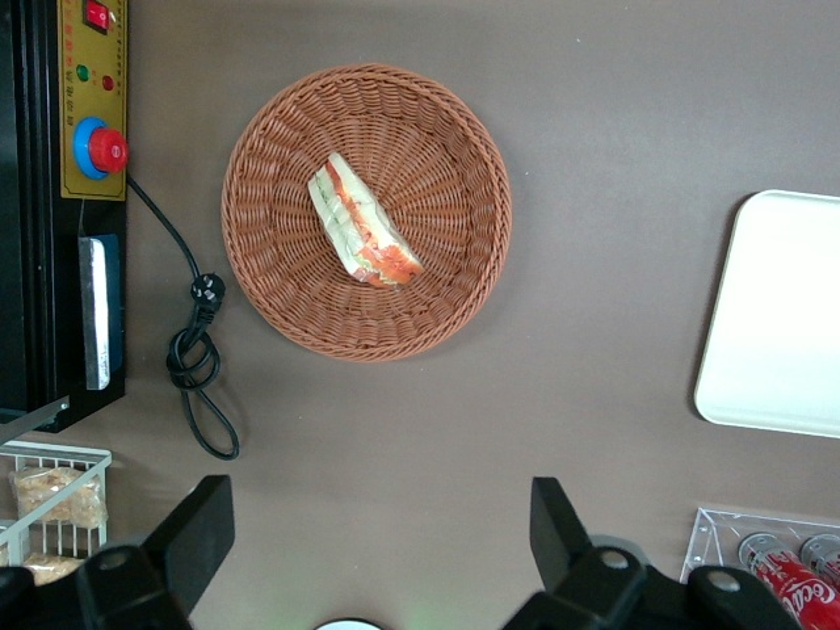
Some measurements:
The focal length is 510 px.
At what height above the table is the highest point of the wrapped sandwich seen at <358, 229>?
13.0 cm.
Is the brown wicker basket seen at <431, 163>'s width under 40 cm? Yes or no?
Yes.
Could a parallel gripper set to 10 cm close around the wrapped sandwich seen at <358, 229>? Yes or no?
Yes.
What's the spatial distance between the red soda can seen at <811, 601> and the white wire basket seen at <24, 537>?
93.4 cm.
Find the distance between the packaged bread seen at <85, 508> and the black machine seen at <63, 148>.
42.7 cm.
